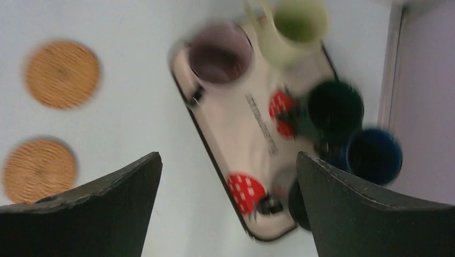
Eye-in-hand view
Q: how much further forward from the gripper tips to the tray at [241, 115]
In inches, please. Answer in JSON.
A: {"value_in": 7.2}
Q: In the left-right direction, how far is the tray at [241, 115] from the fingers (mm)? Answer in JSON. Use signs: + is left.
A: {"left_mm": -21}
